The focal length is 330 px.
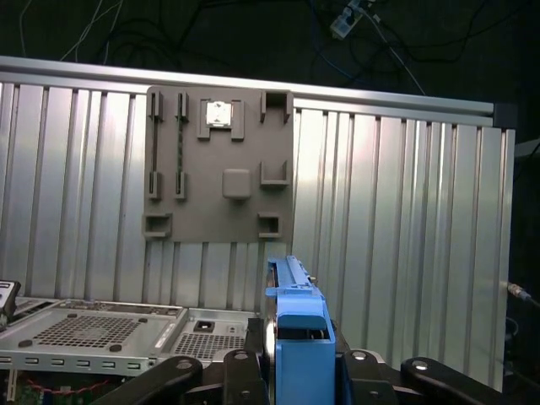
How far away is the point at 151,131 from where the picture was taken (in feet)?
1.504

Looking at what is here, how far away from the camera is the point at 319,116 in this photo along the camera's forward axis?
480 mm

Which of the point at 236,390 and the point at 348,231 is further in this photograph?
the point at 348,231

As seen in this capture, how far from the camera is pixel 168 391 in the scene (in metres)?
0.091

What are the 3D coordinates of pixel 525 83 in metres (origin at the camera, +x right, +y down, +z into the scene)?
(1.015, -0.491, 1.314)

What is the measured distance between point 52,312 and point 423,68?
1.406 metres

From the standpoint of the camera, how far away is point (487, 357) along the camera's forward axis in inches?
18.77

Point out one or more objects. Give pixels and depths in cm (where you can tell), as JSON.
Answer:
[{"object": "light-blue carrier", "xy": [299, 326], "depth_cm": 11.3}, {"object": "grey holder plate", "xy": [219, 173]}]

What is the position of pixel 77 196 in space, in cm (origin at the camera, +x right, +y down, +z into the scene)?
(-26.6, -1.4, 45.9)

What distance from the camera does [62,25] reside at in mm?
1257

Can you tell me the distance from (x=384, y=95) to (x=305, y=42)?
91.8 centimetres

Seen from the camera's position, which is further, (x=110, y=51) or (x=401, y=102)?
(x=110, y=51)

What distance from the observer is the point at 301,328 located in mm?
115

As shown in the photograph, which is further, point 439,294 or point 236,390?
point 439,294

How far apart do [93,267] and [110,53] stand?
3.623ft

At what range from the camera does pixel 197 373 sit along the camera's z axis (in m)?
0.099

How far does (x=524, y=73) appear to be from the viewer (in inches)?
51.70

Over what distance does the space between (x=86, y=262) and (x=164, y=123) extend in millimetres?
220
